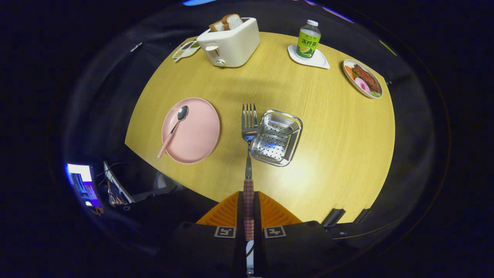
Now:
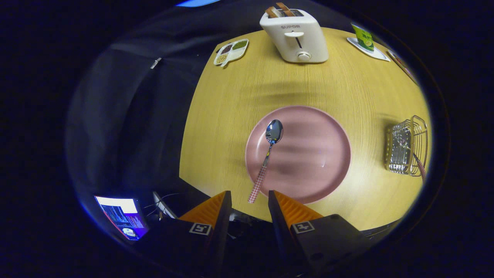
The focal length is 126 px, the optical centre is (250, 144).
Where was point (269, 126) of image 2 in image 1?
[179, 110]
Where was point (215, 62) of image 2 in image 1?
[173, 56]
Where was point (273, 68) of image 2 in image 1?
[202, 69]
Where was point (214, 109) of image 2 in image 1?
[157, 94]
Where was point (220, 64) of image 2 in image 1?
[175, 58]
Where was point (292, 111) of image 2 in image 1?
[196, 102]
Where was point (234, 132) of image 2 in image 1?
[163, 113]
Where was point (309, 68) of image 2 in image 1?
[225, 71]
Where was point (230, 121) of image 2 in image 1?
[163, 105]
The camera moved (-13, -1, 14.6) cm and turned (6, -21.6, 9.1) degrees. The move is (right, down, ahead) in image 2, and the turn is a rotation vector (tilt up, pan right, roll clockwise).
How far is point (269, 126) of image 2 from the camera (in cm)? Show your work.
Match in image 1: (179, 110)
Lens distortion: too large to triangulate
Depth by eye ≈ 26.8 cm
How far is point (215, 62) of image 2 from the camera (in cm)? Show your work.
Match in image 1: (173, 56)
Lens distortion: too large to triangulate
Depth by eye ≈ 41.2 cm
